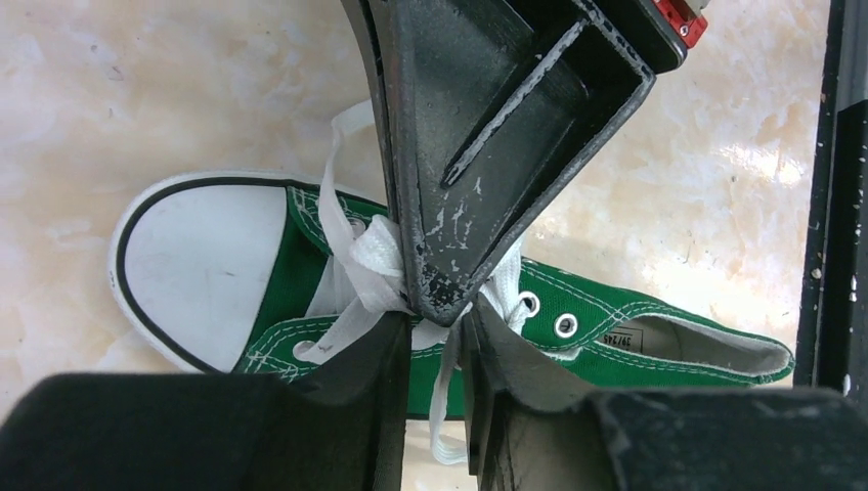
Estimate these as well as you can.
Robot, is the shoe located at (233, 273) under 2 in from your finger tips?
No
